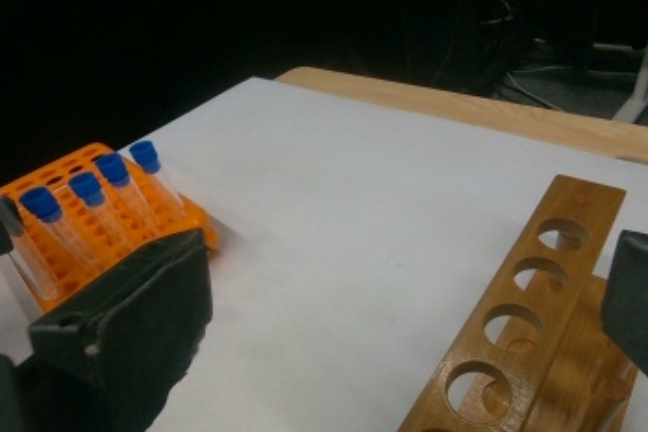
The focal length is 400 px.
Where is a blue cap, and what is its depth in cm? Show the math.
Position in the image: (36, 199)
Edges: (29, 191), (57, 219)
Apparent span = √((57 - 29)² + (219 - 191)²) = 40 px
Physical span ≈ 2.3 cm
Distance = focal length × physical span / apparent span = 400 × 2.3 / 40 = 23.0 cm
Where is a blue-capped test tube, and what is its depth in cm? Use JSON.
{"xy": [86, 186], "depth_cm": 25.6}
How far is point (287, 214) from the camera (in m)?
0.377
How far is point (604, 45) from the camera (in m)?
1.871
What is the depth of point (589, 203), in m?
0.202
